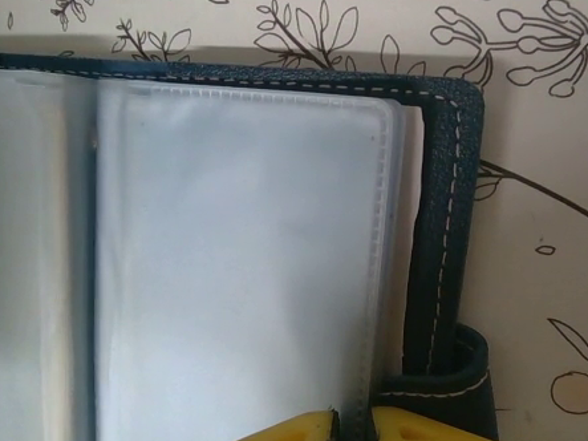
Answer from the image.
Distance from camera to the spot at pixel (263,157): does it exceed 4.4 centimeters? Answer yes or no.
Yes
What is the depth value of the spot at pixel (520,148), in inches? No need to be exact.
~3 inches
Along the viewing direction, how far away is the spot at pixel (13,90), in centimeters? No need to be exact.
~11 centimeters
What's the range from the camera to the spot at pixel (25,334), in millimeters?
~113 millimeters
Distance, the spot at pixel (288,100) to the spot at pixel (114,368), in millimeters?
~66 millimeters
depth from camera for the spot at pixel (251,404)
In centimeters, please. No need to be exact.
~10 centimeters
